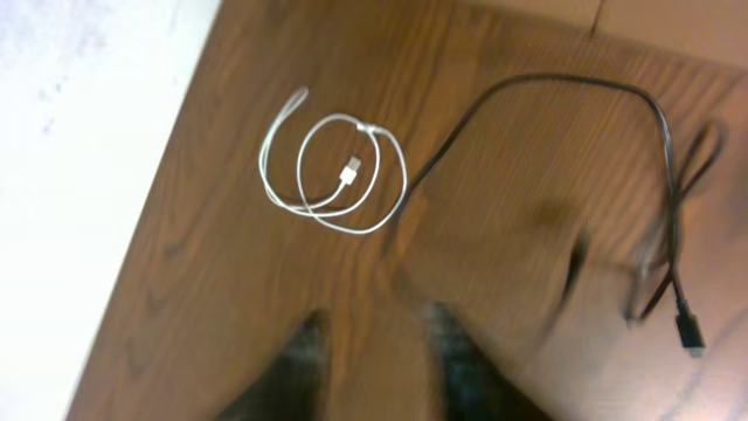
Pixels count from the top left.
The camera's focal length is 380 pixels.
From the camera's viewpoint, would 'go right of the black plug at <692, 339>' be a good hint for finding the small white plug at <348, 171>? No.
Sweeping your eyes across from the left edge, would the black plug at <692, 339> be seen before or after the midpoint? After.
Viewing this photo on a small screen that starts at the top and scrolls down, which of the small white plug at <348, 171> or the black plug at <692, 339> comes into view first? The small white plug.
